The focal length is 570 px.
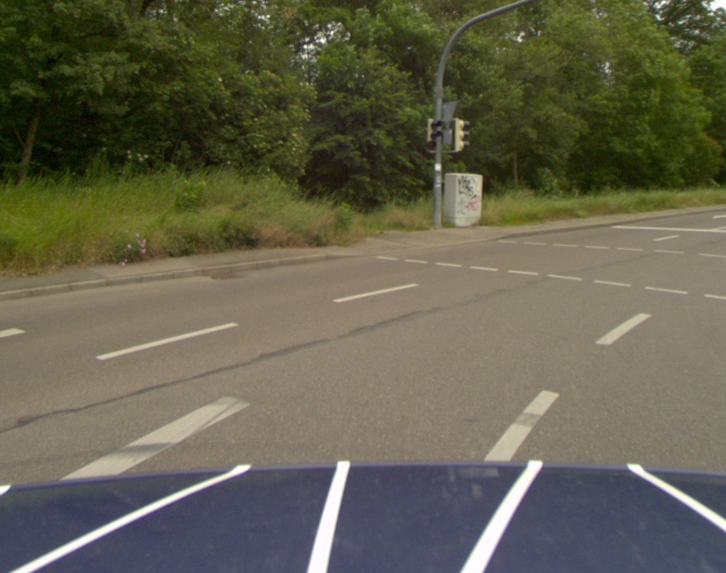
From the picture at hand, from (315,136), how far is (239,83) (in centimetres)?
448

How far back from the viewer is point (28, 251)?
849 centimetres

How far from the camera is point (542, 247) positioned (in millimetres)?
13423

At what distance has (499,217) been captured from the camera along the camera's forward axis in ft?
55.8

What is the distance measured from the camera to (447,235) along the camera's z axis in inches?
576

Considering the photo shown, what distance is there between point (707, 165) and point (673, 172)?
2.05 metres

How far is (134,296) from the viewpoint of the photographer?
8264 millimetres

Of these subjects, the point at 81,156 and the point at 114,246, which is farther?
the point at 81,156

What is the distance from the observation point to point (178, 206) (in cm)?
1155

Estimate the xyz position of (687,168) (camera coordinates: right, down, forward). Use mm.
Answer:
(21581, -7951, 37759)

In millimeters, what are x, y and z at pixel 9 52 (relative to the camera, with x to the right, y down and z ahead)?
(-7155, -4678, 10549)

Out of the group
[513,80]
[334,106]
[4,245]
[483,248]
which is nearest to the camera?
[4,245]

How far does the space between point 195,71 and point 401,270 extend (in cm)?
687

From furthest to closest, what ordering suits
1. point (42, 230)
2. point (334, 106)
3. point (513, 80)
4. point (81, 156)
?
point (513, 80), point (334, 106), point (81, 156), point (42, 230)

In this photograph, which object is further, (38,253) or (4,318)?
(38,253)

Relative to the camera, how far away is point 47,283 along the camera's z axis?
28.1 ft

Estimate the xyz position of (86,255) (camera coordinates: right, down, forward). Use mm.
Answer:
(-4534, -515, 9187)

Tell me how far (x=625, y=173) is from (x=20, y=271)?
1387 inches

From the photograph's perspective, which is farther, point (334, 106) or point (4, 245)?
point (334, 106)

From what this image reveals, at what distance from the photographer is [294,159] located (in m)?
14.7

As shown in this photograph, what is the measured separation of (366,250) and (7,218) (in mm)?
6852

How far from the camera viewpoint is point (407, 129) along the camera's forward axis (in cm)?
2032

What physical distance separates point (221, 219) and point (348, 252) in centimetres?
278
